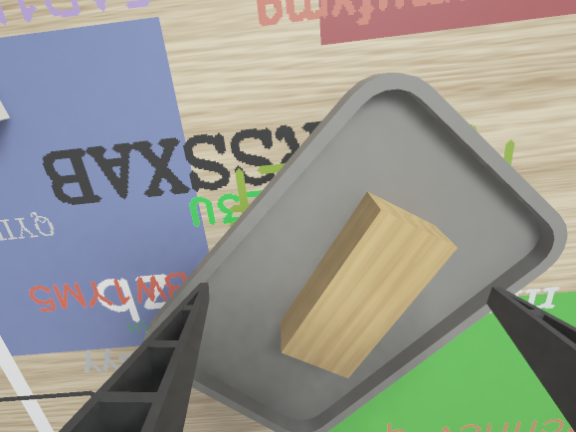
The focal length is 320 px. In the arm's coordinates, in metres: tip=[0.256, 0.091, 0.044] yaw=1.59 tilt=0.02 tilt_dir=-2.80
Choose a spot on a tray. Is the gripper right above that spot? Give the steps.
Tray: pixel (308, 218)
Spot straight below the gripper: (329, 233)
Offset right in the picture ≈ -0.011 m
Offset up in the picture ≈ 0.008 m
Picture right, in the arm's axes = (cos(yaw), sin(yaw)) = (cos(1.59), sin(1.59)) = (-0.019, 1.000)
Picture up, in the arm's axes = (-sin(yaw), cos(yaw)) = (-1.000, -0.019)
Move = offset right × picture right + offset up × picture up = -0.011 × (-0.019, 1.000) + 0.008 × (-1.000, -0.019) = (-0.008, -0.011) m
Target = tip + move = (0.256, 0.091) + (-0.008, -0.011) = (0.248, 0.080) m
Length of the move = √((-0.008)² + (-0.011)²) = 0.014 m
Lined up (within 0.02 m)? 0.014 < 0.02, so yes
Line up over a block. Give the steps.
Block: pixel (362, 286)
Spot straight below the gripper: (329, 233)
Offset right in the picture ≈ 0.012 m
Offset up in the picture ≈ -0.014 m
Picture right, in the arm's axes = (cos(yaw), sin(yaw)) = (cos(1.59), sin(1.59)) = (-0.019, 1.000)
Picture up, in the arm's axes = (-sin(yaw), cos(yaw)) = (-1.000, -0.019)
Move = offset right × picture right + offset up × picture up = 0.012 × (-0.019, 1.000) + (-0.014) × (-1.000, -0.019) = (0.014, 0.012) m
Target = tip + move = (0.256, 0.091) + (0.014, 0.012) = (0.270, 0.103) m
Length of the move = √(0.014² + 0.012²) = 0.018 m
Already lined up (within 0.02 m)? 0.018 < 0.02, so yes
